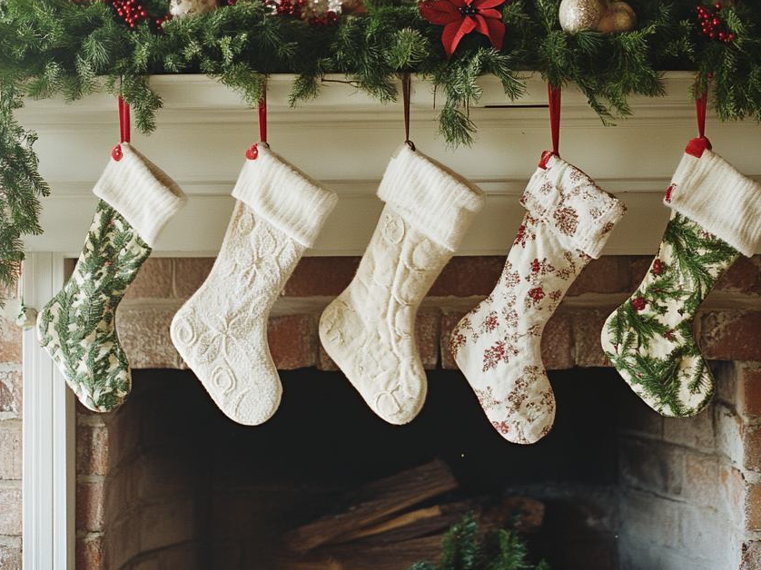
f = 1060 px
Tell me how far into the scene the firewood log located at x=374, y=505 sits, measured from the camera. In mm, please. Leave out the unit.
2127

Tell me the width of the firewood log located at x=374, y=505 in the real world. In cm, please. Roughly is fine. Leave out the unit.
8

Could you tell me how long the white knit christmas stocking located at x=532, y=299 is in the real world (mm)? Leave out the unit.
438

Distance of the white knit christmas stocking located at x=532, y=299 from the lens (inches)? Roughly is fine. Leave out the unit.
69

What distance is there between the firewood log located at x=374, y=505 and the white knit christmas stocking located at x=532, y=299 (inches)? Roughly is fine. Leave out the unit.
26

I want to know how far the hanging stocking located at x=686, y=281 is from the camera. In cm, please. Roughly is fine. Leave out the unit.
173

